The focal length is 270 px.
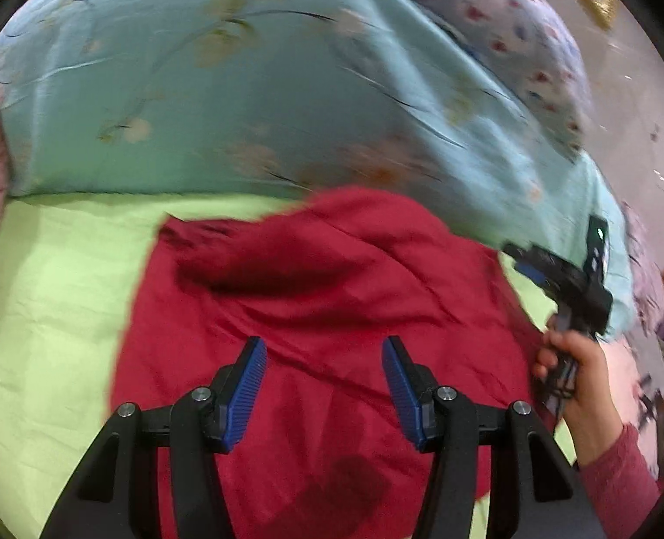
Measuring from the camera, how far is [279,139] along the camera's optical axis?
26.2 centimetres

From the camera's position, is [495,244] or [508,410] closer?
[508,410]

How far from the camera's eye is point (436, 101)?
242 millimetres

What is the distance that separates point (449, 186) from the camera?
333mm

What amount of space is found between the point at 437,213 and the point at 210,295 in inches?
12.86

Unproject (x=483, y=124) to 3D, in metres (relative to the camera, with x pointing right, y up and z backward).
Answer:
(0.200, 0.190, -0.276)

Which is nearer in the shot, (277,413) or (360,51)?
(277,413)

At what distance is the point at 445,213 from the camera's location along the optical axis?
1.231 feet

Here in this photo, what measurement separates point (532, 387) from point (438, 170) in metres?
0.286

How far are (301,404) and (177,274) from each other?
14.5cm

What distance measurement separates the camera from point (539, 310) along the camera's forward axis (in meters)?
0.418

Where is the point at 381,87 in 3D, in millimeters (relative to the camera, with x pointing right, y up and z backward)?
(51, 183, -224)

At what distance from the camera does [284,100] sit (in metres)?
0.225

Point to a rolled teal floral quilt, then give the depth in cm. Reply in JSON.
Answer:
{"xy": [250, 109], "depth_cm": 22.6}

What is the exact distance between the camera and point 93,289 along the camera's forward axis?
0.658 ft

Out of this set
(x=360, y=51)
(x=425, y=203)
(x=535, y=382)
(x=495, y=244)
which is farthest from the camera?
(x=495, y=244)

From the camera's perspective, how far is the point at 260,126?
9.60 inches

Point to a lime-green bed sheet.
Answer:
[62,301]

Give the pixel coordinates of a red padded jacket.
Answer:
(329, 292)

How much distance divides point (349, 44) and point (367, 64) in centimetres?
2.8
